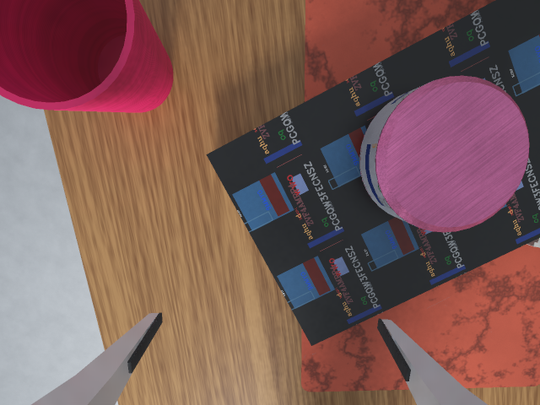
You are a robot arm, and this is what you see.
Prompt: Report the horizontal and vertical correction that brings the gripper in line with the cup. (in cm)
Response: 12 centimetres left, then 14 centimetres up

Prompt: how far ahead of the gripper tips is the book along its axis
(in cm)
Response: 6 centimetres

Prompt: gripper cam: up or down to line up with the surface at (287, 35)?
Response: up

